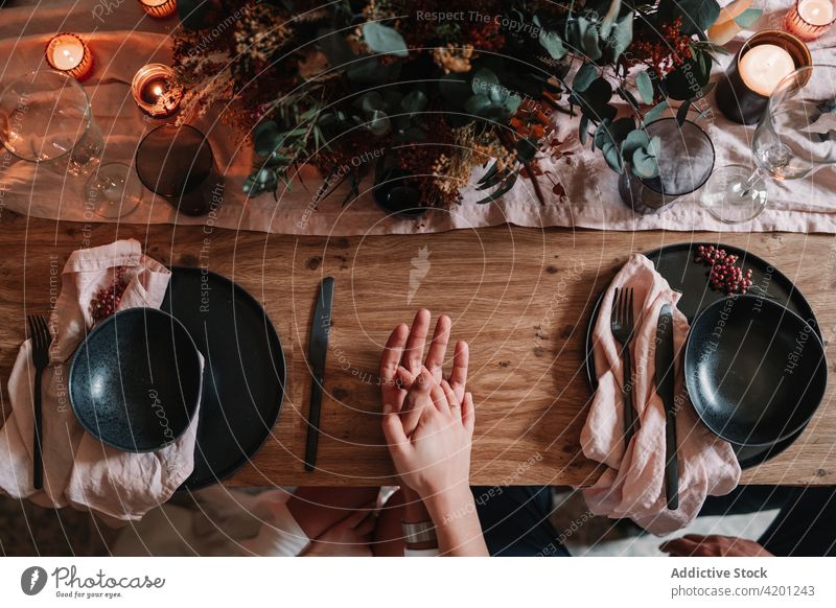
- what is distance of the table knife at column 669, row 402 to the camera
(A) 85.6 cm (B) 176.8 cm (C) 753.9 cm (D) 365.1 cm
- (A) 85.6 cm
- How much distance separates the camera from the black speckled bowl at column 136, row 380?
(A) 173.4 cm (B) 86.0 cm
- (B) 86.0 cm
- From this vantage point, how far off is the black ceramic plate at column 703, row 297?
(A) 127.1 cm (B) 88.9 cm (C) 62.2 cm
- (B) 88.9 cm
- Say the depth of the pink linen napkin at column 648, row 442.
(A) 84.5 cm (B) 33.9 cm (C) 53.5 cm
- (A) 84.5 cm
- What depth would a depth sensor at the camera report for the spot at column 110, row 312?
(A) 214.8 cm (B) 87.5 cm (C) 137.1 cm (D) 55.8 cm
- (B) 87.5 cm
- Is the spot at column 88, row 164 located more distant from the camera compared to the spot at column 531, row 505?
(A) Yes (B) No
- (B) No
